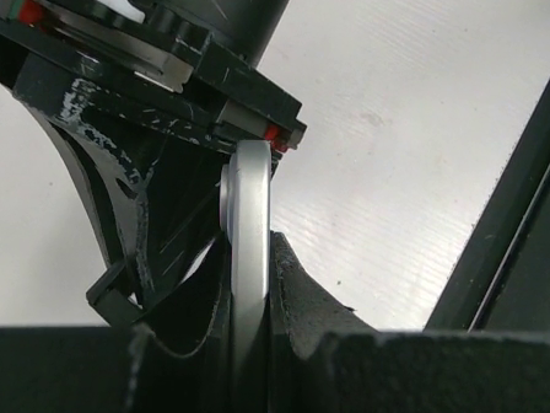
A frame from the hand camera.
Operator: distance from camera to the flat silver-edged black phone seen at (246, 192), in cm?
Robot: 10.2 centimeters
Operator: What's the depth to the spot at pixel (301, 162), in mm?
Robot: 401 millimeters
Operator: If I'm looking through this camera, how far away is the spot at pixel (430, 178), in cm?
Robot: 40.3 centimeters
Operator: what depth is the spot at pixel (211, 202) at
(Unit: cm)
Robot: 18.0 centimeters
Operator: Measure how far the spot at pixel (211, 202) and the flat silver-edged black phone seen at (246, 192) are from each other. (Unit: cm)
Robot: 8.0 centimeters
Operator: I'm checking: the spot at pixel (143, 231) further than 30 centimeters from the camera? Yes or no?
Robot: no
